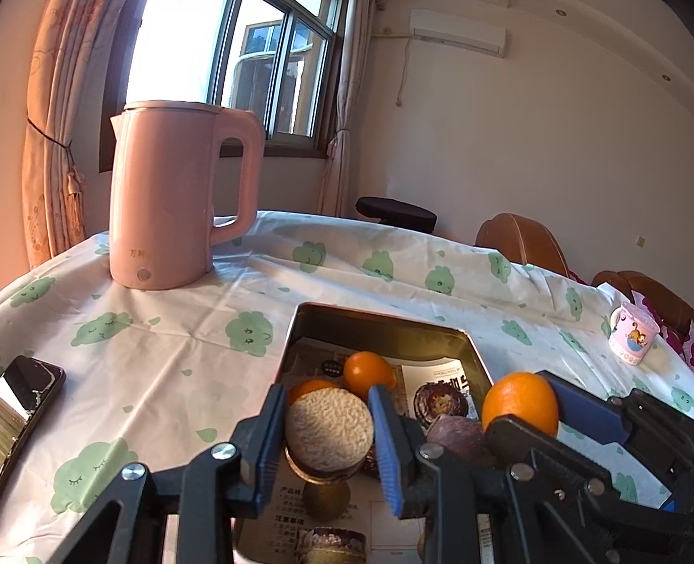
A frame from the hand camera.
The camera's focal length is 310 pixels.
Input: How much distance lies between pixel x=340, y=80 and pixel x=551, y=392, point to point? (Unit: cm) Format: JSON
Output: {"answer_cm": 243.0}
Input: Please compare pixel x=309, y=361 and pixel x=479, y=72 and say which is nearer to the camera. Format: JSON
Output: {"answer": "pixel x=309, y=361"}
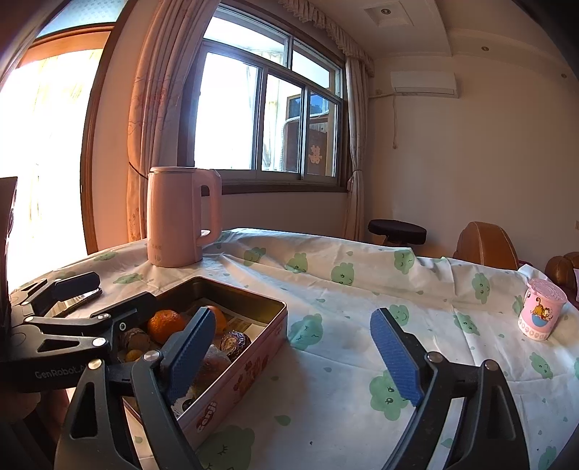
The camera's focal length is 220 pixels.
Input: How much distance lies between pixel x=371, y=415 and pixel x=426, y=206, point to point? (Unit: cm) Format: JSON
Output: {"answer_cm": 245.3}
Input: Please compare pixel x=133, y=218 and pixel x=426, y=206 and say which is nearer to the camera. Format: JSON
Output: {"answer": "pixel x=133, y=218"}
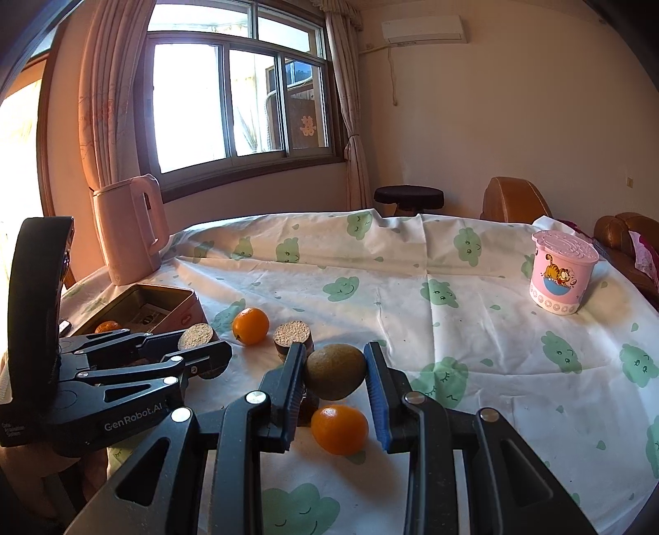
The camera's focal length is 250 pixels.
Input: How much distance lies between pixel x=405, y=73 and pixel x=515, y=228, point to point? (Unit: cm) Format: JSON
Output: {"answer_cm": 239.7}
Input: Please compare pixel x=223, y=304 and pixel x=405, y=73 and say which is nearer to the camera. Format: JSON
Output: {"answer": "pixel x=223, y=304"}
